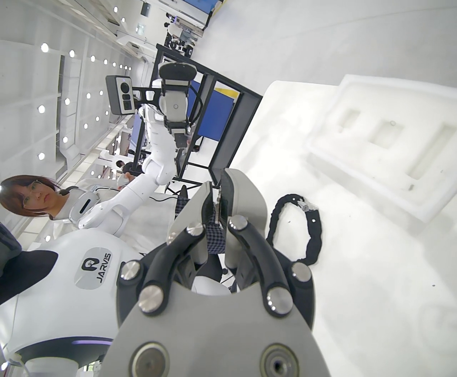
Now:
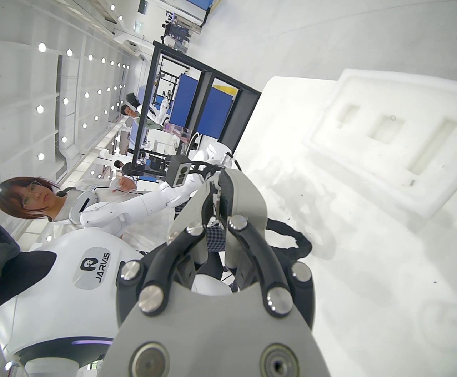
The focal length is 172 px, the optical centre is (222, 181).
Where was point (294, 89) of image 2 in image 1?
[295, 94]
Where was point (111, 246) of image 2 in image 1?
[112, 246]
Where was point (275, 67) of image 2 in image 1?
[276, 71]
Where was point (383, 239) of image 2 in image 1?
[382, 242]
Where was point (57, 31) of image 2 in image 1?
[60, 32]
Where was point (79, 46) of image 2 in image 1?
[82, 47]
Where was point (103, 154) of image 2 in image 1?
[103, 154]
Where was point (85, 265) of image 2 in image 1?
[87, 265]
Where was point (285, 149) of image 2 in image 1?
[286, 152]
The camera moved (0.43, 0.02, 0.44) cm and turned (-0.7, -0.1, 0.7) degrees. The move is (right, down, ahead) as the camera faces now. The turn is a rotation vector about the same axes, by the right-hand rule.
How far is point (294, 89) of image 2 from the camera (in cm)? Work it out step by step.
In image 1: (295, 94)
Lens distortion: small
Corrected for the turn = (295, 94) rotated by (0.7, 0.1, -0.7) degrees = (295, 90)
Disparity in x = 295 - 294 = 1 px, too small to triangulate
Depth: about 58.7 cm
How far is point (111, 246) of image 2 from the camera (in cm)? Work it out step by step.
In image 1: (112, 246)
Lens distortion: small
Corrected for the turn = (112, 246) rotated by (0.7, 0.1, -0.7) degrees = (114, 245)
Disparity in x = 114 - 111 = 3 px, too small to triangulate
Depth: about 42.1 cm
